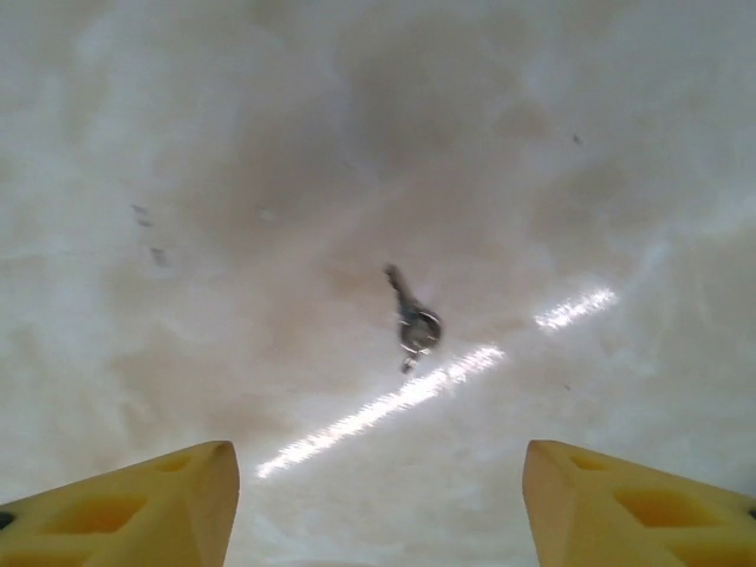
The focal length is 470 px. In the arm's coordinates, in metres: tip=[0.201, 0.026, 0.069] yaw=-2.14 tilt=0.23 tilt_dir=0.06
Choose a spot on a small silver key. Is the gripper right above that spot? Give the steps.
Small silver key: at (414, 321)
Spot straight below the gripper: (405, 347)
Gap right in the image ≈ 0.004 m
Gap up in the image ≈ 0.009 m
Image right, in the arm's axes = (cos(yaw), sin(yaw)) = (cos(-2.14), sin(-2.14)) = (-0.539, -0.842)
Image up, in the arm's axes = (-sin(yaw), cos(yaw)) = (0.842, -0.539)
Move = gap right × image right + gap up × image up = 0.004 × (-0.539, -0.842) + 0.009 × (0.842, -0.539) = (0.005, -0.008) m
Target = tip + move = (0.201, 0.026) + (0.005, -0.008) = (0.206, 0.018) m
Length of the move = √(0.005² + (-0.008)²) = 0.009 m
Lined up (within 0.02 m)? 0.009 < 0.02, so yes
